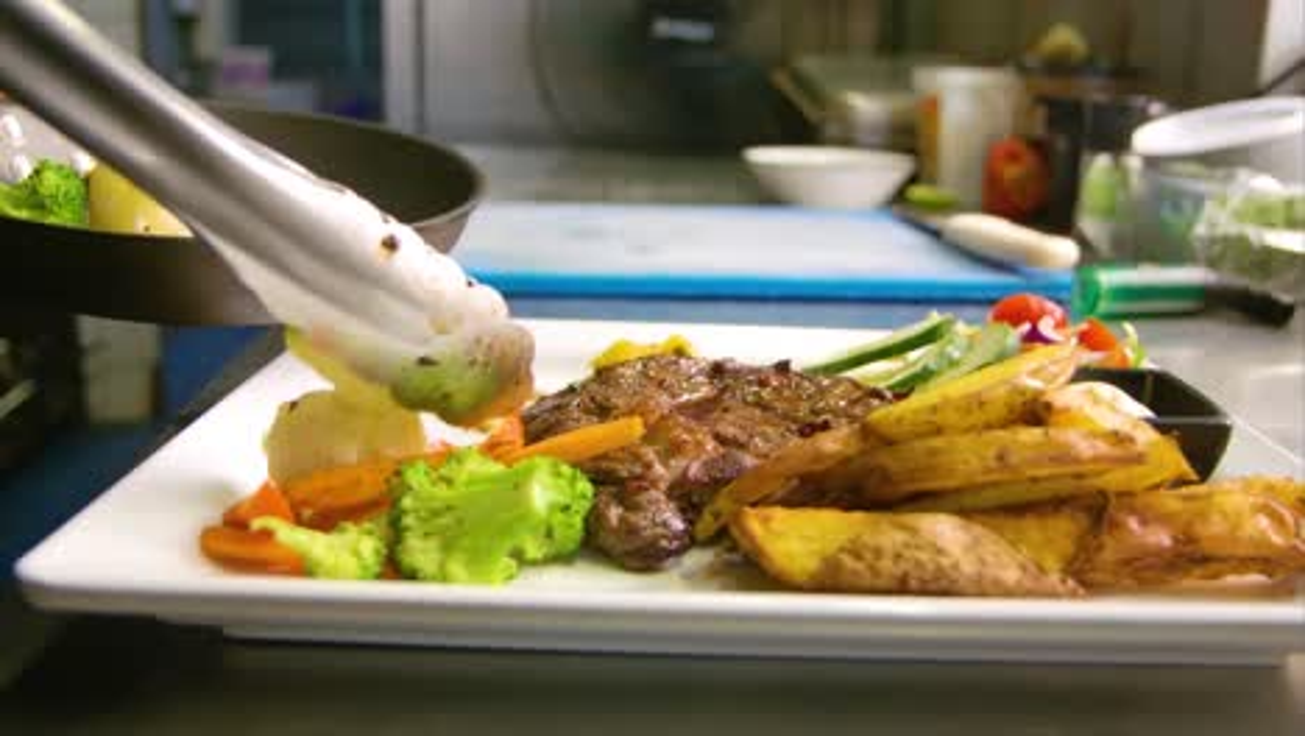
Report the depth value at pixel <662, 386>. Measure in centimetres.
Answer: 81.3 centimetres
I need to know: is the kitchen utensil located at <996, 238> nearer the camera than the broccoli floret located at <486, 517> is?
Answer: no
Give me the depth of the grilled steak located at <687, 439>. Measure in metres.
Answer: 0.768 metres
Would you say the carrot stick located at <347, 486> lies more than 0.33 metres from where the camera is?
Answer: yes
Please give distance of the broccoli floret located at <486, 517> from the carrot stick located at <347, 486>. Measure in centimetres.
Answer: 5.7 centimetres
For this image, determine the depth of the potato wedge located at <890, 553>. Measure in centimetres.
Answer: 68.0 centimetres
